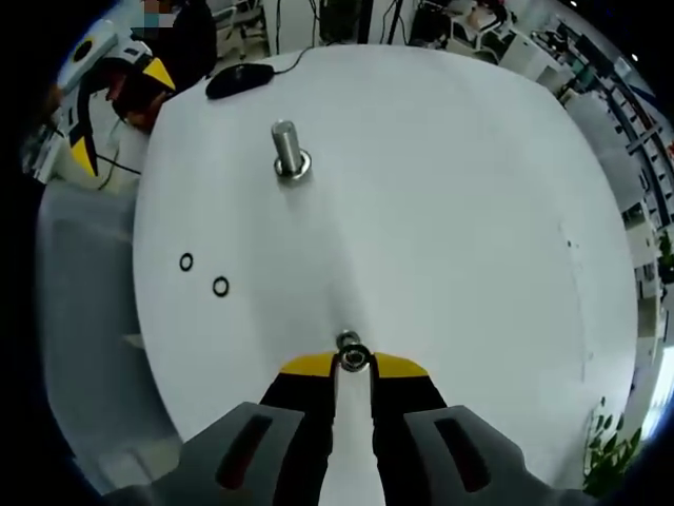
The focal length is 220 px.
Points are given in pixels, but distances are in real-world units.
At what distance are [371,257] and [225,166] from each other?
18.9 cm

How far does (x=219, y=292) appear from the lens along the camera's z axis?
0.182 metres

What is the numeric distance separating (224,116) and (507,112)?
0.479 m

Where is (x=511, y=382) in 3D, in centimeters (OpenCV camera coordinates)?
(18.9, 14.0, 17.1)

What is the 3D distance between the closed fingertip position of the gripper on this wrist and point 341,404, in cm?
7.7

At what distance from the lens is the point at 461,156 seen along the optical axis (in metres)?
0.228

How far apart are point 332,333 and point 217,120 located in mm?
305

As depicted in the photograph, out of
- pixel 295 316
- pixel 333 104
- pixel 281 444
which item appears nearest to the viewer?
pixel 281 444

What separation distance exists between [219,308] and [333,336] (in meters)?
0.107

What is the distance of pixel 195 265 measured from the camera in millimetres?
186

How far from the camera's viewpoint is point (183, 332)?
171 millimetres

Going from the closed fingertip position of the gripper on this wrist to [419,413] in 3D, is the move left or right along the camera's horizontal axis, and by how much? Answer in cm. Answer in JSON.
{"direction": "right", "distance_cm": 2.0}

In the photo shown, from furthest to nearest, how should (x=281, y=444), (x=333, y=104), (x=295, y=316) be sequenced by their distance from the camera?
(x=333, y=104), (x=295, y=316), (x=281, y=444)

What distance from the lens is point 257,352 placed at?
0.565ft

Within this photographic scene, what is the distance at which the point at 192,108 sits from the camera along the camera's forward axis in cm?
23.8

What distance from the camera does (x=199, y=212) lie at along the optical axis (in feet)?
0.650

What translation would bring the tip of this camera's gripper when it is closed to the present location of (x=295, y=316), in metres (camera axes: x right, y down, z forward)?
(-0.045, -0.012, 0.056)

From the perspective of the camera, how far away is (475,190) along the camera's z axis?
21.8cm

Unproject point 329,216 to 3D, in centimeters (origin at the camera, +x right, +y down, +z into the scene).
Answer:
(-1.4, -3.8, 20.2)

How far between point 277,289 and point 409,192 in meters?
0.156

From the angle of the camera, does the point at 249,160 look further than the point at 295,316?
Yes

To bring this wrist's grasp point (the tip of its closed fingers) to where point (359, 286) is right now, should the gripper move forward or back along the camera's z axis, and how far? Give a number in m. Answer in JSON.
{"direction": "forward", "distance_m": 0.064}

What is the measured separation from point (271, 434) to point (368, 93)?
1.130 ft

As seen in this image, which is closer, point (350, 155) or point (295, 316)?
point (295, 316)

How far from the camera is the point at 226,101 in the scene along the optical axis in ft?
0.782

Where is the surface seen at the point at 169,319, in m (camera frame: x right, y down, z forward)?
(-0.182, 0.064, 0.172)

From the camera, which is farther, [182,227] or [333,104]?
[333,104]
